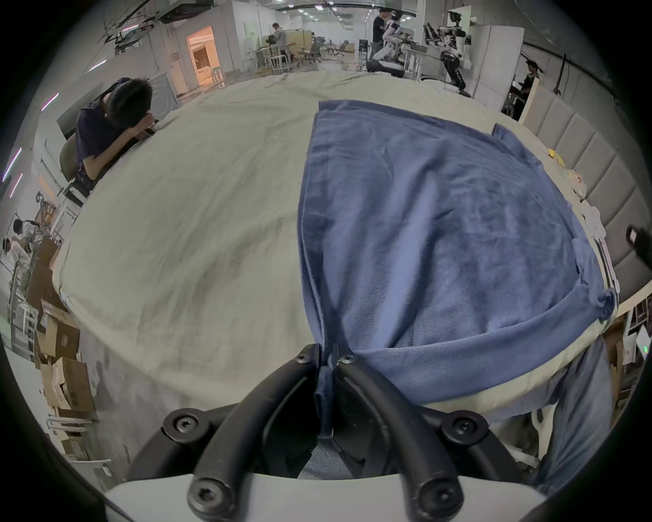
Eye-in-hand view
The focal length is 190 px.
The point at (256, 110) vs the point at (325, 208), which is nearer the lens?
point at (325, 208)
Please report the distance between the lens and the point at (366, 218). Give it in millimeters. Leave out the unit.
172
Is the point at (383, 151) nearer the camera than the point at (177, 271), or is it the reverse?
point at (177, 271)
